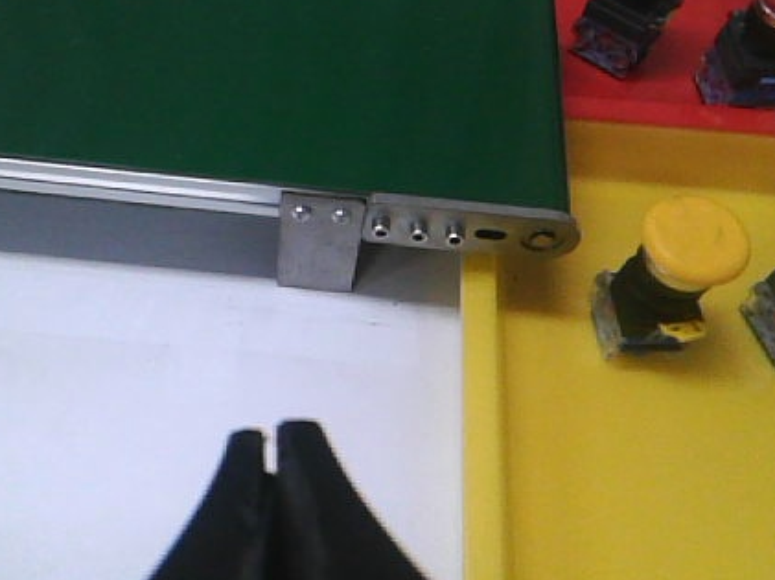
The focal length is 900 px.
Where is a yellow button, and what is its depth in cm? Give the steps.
Location: (696, 242)
Edges: (643, 243), (748, 243)
Size in the image = 748 − 643 = 105 px
True size ≈ 3.6 cm
Depth = focal length × true size / size in the image = 900 × 3.6 / 105 = 30.9 cm
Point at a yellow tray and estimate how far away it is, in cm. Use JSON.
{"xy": [663, 501], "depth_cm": 35.1}
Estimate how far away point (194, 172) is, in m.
0.350
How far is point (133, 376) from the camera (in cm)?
38.0
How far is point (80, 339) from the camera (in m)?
0.389
